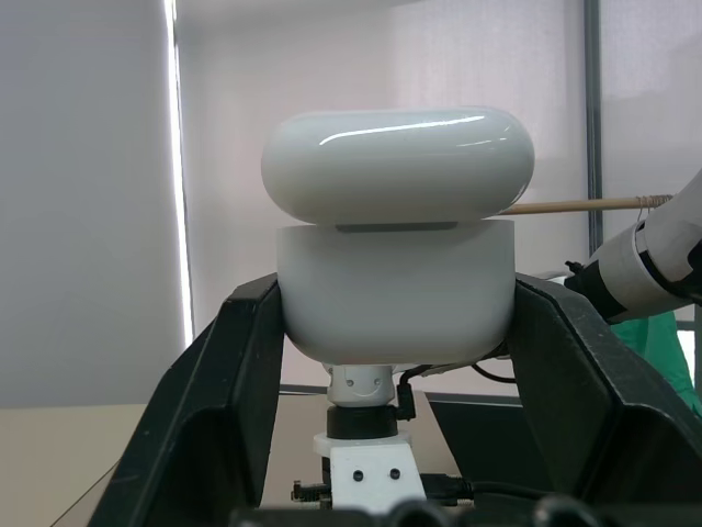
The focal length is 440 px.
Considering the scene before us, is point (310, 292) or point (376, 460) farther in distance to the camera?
point (376, 460)

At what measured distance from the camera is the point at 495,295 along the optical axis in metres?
0.086

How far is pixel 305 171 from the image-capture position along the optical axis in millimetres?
74

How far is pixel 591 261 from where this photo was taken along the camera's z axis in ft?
1.060

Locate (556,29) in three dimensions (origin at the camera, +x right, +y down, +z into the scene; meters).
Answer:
(0.458, -0.531, 0.955)

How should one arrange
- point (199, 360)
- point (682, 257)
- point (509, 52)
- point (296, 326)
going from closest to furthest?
point (199, 360) < point (296, 326) < point (682, 257) < point (509, 52)

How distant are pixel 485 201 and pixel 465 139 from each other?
1.2 cm

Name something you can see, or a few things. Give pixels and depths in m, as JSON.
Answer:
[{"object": "white case", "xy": [398, 288], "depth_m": 0.086}]

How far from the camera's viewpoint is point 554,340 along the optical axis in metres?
0.073

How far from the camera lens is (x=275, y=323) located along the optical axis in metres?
0.091

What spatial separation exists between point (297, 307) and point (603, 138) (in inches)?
42.01

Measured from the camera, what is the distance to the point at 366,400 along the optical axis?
0.336 metres

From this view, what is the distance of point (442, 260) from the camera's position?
8.5 cm

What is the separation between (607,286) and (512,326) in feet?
0.835

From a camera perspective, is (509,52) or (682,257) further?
(509,52)

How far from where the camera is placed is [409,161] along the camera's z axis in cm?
7.2

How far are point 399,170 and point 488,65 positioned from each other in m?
1.070

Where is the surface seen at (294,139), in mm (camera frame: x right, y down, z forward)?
(-10, -22, 74)
